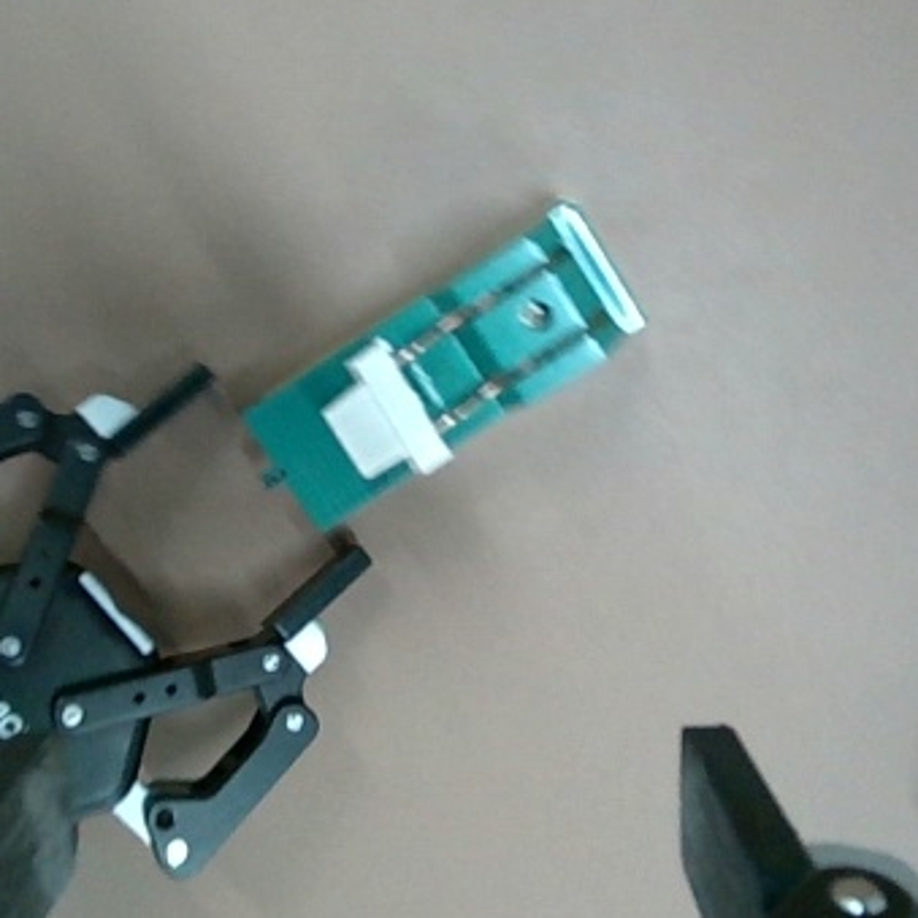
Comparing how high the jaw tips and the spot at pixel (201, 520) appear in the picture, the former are lower.
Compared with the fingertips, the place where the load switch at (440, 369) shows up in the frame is higher.
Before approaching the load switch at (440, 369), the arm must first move 12 mm right and 47 mm up.
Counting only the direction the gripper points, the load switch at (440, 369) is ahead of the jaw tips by 152 mm.
